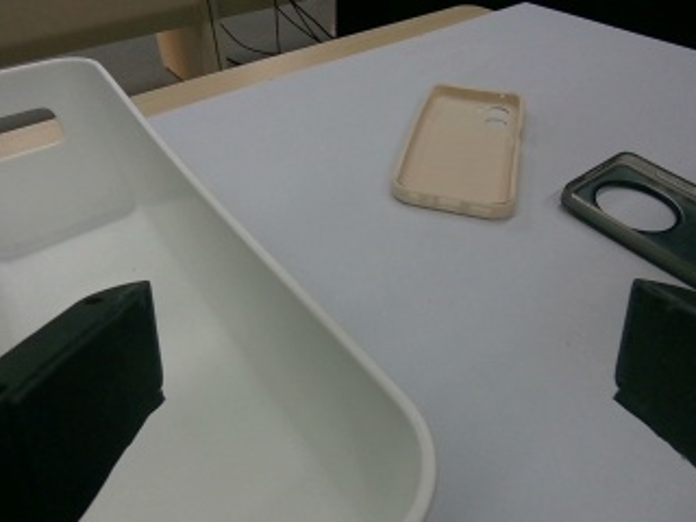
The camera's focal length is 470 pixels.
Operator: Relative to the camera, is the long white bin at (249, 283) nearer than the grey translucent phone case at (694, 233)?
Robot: Yes
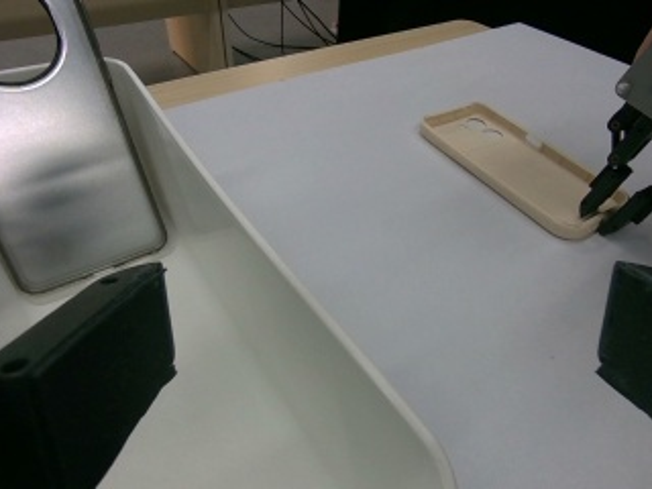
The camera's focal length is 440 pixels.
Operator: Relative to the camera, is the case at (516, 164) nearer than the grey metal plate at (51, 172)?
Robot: No
